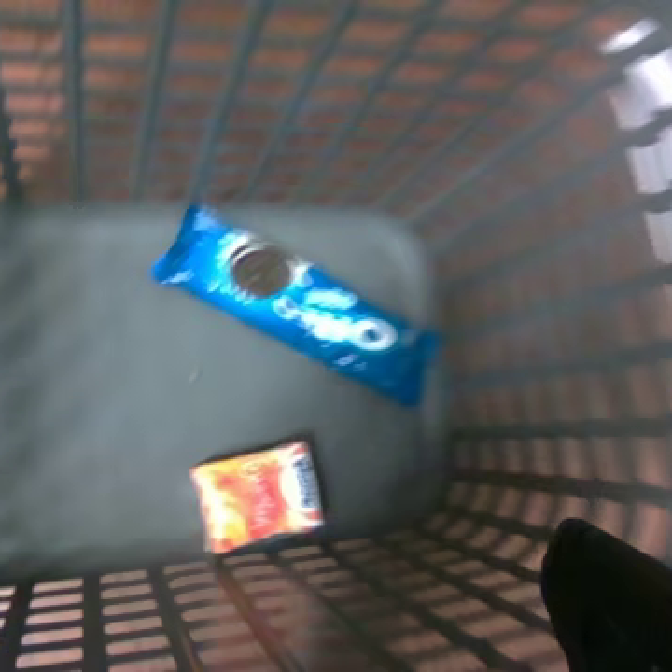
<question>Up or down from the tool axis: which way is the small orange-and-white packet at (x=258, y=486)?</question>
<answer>down</answer>
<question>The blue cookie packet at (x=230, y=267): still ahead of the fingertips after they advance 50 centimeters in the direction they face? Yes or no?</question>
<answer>no</answer>
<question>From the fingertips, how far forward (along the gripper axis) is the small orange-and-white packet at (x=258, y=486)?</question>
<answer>8.7 inches</answer>
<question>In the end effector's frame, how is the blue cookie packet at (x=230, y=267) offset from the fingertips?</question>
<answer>left: 0.6 inches; down: 2.4 inches; forward: 12.0 inches</answer>
